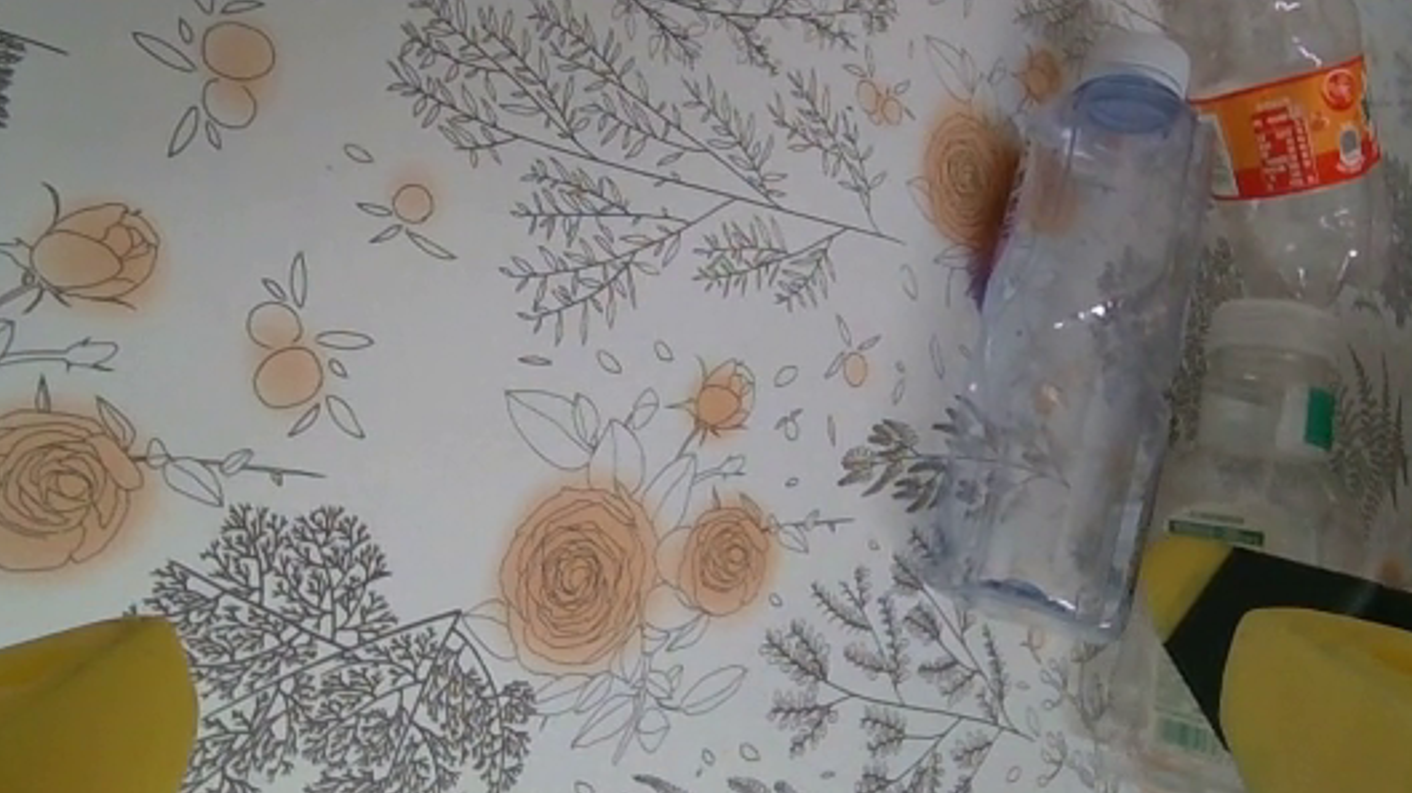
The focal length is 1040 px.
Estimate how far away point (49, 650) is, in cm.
8.3
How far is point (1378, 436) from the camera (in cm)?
50.8
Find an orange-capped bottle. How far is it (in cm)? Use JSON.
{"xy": [1279, 94], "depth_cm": 37.1}
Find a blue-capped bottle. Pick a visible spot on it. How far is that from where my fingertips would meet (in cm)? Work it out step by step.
Where the fingertips would meet: pixel (707, 662), depth ≈ 9.4 cm
Blue-capped bottle: pixel (1079, 388), depth ≈ 29.2 cm
Ahead = object depth - fingertip depth = 29.2 - 9.4 = 19.8 cm
Right of the fingertips ≈ 10.9 cm
Down from the fingertips ≈ -0.4 cm
Total distance = √(ahead² + right² + down²) = √(19.8² + 10.9² + (-0.4)²) = 22.6 cm
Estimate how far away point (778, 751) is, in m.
0.261
